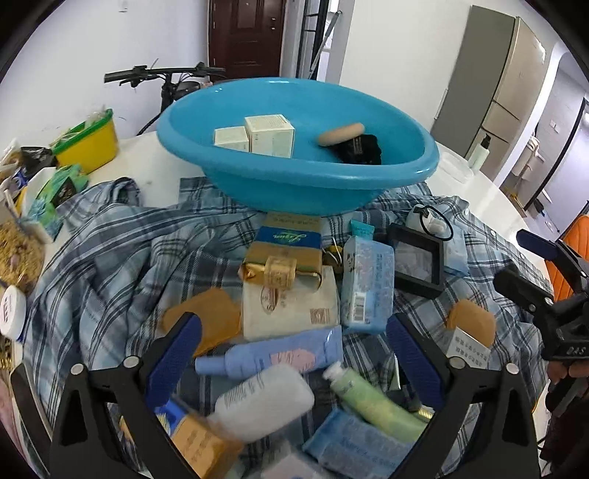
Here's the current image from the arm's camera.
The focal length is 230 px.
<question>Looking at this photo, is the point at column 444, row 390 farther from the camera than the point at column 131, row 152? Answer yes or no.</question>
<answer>no</answer>
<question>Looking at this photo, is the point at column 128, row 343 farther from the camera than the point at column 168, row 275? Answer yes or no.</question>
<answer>no</answer>
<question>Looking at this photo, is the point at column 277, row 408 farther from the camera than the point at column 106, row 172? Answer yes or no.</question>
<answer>no</answer>
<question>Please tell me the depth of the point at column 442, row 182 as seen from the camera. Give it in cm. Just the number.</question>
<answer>35.0</answer>
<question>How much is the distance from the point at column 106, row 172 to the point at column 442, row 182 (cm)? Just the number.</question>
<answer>62.1</answer>
